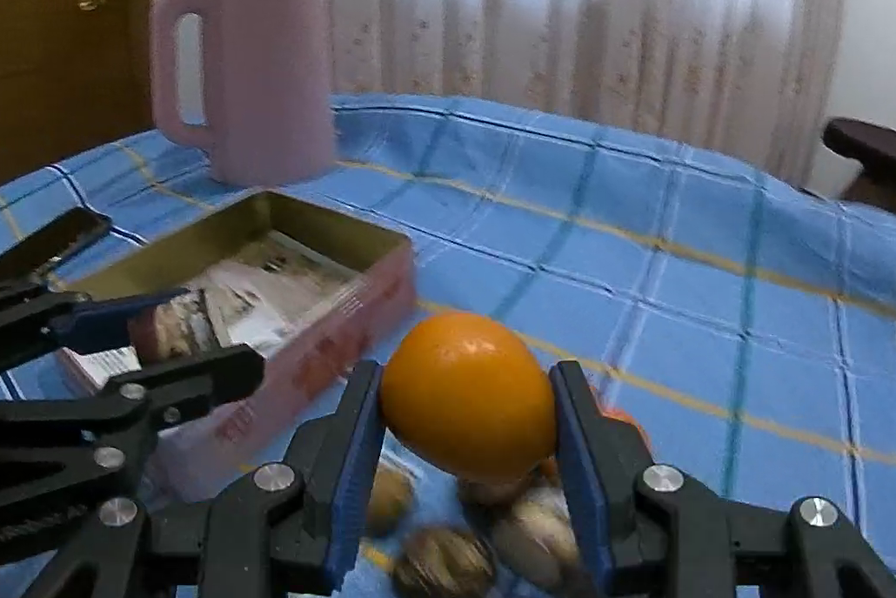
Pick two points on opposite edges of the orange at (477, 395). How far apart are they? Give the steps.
Real span ≈ 3.1 cm
Edge pixels: (432, 463), (517, 336)
Apparent span = √((517 − 432)² + (463 − 336)²) = 153 px
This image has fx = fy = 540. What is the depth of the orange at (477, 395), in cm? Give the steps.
Distance = focal length × real span ÷ apparent span = 540 × 3.1 ÷ 153 = 10.9 cm
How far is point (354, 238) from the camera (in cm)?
35.3
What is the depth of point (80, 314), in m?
0.150
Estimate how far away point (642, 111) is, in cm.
151.8
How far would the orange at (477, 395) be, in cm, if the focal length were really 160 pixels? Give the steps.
Distance = focal length × real span ÷ apparent span = 160 × 3.1 ÷ 153 = 3.2 cm
